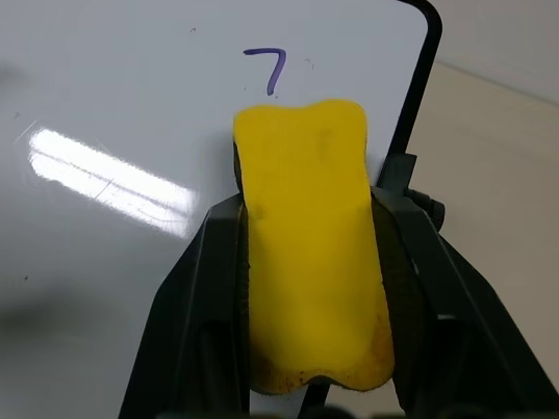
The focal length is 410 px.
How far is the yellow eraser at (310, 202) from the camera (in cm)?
9.7
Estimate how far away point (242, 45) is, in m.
0.14
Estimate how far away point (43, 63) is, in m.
0.13
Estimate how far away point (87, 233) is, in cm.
11.1
